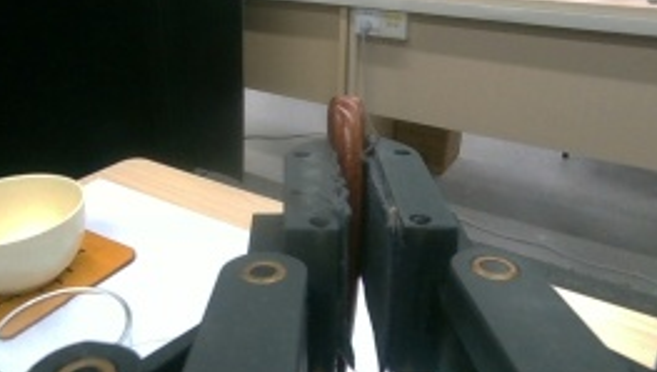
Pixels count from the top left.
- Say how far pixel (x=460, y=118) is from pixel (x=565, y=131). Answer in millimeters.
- 299 millimeters
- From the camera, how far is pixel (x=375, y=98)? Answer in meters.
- 1.821 meters
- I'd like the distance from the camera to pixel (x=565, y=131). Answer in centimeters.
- 156.0 centimeters
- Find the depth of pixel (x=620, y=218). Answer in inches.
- 75.5 inches
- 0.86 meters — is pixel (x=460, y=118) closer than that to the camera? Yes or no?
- no
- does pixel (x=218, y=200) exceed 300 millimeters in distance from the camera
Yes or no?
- yes
